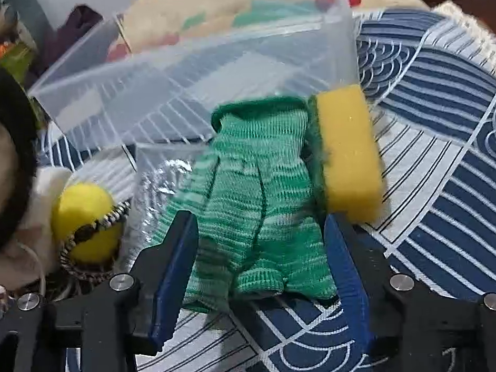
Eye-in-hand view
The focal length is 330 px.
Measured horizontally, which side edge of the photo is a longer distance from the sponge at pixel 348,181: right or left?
left
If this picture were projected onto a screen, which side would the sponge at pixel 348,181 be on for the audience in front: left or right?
right
